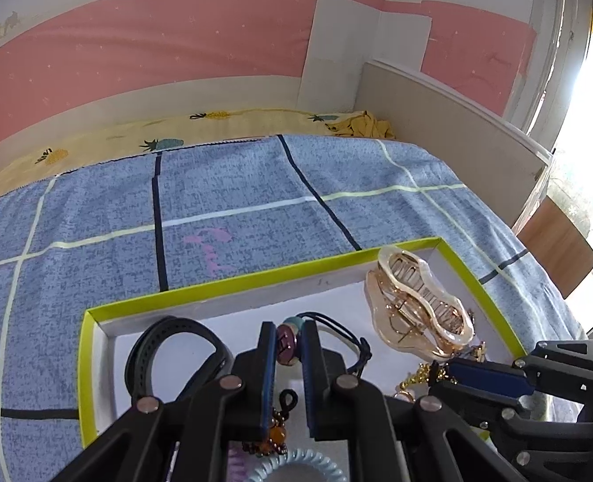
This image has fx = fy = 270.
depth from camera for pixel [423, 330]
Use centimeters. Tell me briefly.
That's 15.0 centimetres.

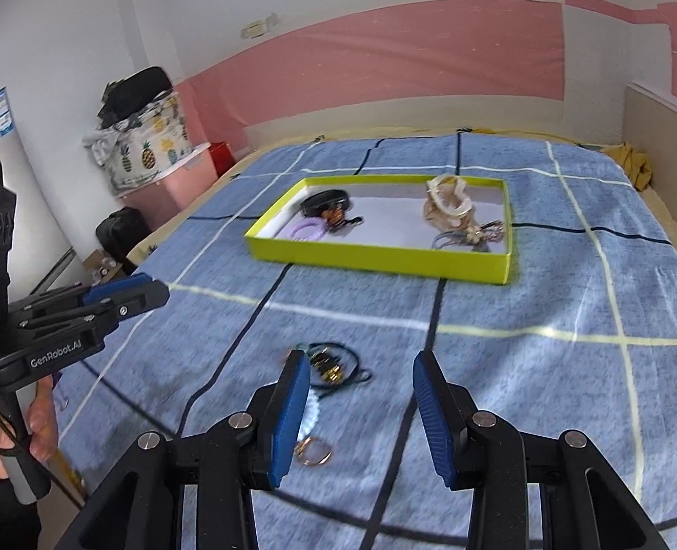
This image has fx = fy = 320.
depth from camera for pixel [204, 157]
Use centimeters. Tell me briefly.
That's 147.3 centimetres.

